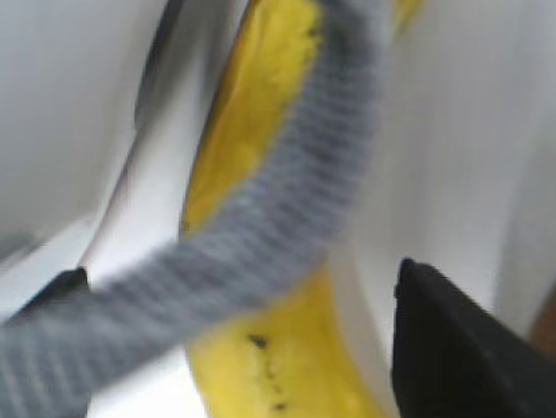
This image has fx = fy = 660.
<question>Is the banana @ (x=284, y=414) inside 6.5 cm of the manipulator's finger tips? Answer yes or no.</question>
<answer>Yes.</answer>
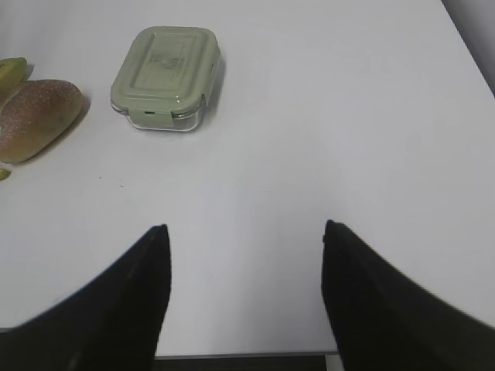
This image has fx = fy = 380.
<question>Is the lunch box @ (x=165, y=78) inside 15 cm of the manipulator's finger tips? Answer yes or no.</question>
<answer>No.</answer>
